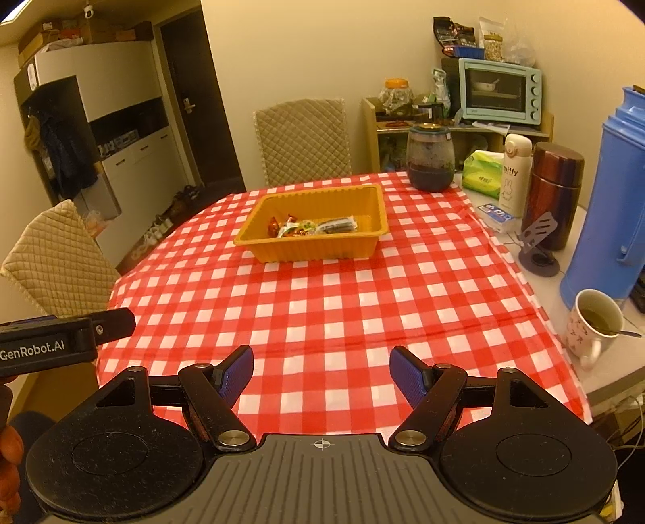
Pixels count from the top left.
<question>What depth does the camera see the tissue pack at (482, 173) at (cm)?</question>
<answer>65.6</answer>
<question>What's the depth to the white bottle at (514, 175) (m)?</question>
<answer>0.517</answer>
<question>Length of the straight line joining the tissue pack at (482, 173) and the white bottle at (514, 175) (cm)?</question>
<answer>14.7</answer>
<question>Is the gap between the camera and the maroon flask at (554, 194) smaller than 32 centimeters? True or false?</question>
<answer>false</answer>
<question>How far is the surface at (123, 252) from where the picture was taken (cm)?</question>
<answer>209.5</answer>
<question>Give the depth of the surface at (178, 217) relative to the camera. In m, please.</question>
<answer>2.723</answer>
